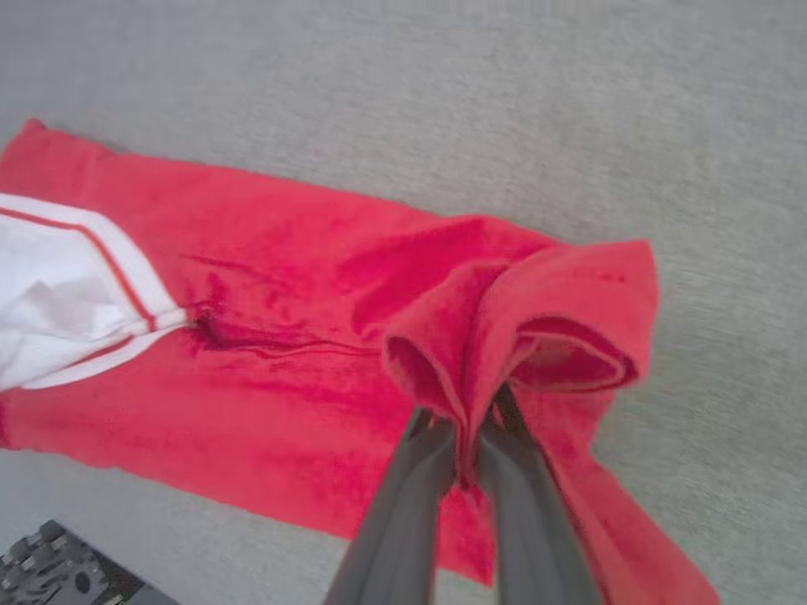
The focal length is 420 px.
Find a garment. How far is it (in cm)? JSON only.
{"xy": [221, 313], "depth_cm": 17.4}
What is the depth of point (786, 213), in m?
0.155
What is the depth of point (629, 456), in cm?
15.6
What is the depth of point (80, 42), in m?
0.233
